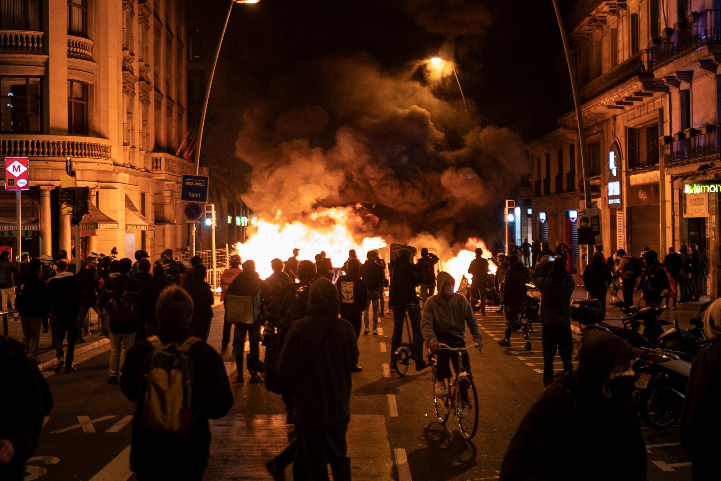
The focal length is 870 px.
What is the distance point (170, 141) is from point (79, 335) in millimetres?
30830

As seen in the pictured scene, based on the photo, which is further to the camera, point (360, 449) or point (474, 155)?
point (474, 155)

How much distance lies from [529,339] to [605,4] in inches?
876

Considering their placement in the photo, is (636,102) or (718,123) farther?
(636,102)

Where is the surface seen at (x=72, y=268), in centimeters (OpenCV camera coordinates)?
(-499, 49, 1498)

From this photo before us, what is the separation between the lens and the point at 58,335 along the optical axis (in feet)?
46.3

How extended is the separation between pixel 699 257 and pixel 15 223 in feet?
75.9

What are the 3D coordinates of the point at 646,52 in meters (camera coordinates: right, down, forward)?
(10.24, -6.74, 31.04)

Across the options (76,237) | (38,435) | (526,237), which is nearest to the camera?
(38,435)

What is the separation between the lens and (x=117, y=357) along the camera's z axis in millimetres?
12415

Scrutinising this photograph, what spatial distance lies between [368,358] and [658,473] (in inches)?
300

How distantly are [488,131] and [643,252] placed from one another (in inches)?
465

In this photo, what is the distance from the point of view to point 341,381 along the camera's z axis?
5.97 metres

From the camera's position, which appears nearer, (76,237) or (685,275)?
(76,237)

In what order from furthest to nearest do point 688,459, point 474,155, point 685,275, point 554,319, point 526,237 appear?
1. point 526,237
2. point 474,155
3. point 685,275
4. point 554,319
5. point 688,459

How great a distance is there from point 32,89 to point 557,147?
27086 millimetres

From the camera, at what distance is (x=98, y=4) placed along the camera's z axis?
33.5 meters

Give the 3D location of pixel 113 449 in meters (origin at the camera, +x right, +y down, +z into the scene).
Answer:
(-2.38, 2.01, 8.34)

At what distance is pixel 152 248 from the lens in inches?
1554

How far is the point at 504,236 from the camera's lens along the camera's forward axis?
37.0 m

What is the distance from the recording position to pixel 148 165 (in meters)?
40.3

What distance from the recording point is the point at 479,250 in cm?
2163

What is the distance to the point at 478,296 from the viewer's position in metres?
23.3
